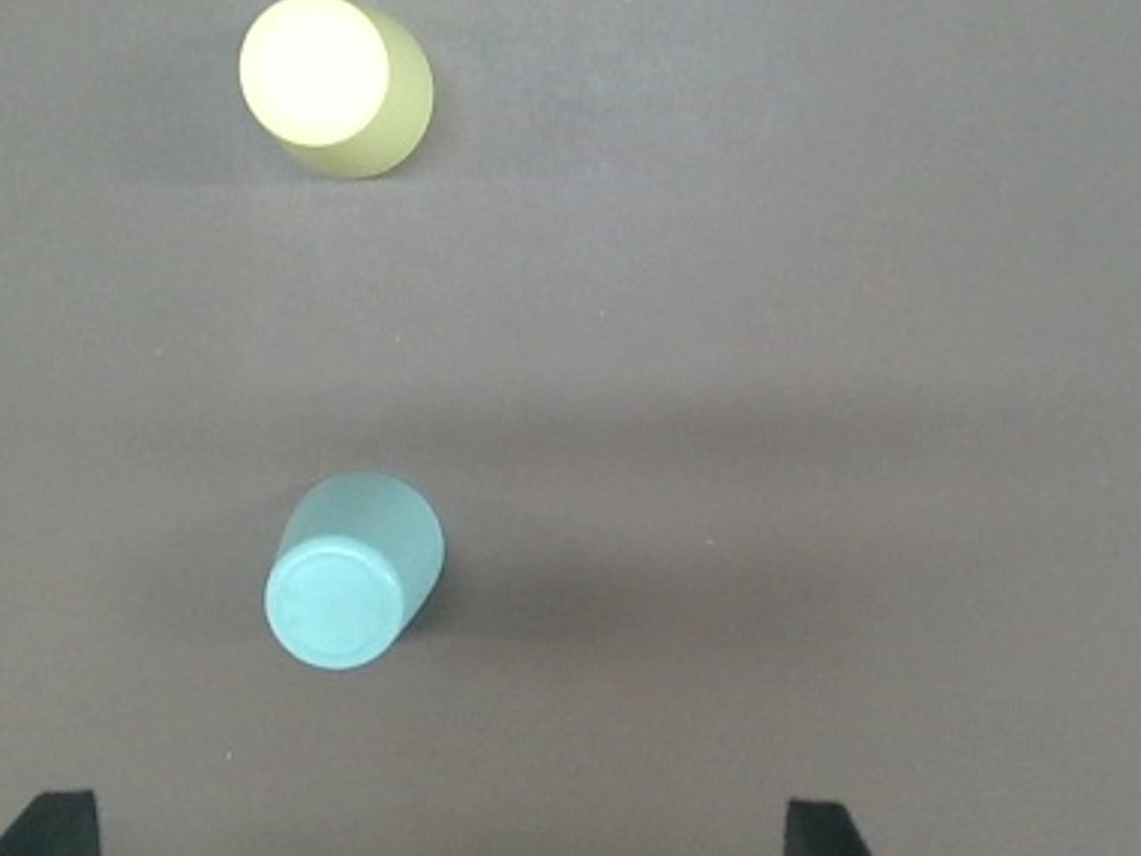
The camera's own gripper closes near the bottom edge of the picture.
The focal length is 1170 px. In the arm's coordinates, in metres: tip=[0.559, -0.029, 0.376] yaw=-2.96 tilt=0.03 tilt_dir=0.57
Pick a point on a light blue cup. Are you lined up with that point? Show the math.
Light blue cup: at (358, 557)
Spot straight below the gripper: (518, 430)
Offset right in the picture ≈ -0.062 m
Offset up in the picture ≈ -0.037 m
Picture right, in the arm's axes = (cos(yaw), sin(yaw)) = (cos(-2.96), sin(-2.96)) = (-0.984, -0.181)
Picture up, in the arm's axes = (-sin(yaw), cos(yaw)) = (0.181, -0.984)
Move = offset right · picture right + offset up · picture up = -0.062 · (-0.984, -0.181) + (-0.037) · (0.181, -0.984) = (0.054, 0.048) m
Goal = tip + move = (0.559, -0.029) + (0.054, 0.048) = (0.613, 0.019) m
Length of the move = √(0.054² + 0.048²) = 0.072 m
Lined up (within 0.02 m)? 0.072 ≥ 0.02, so no
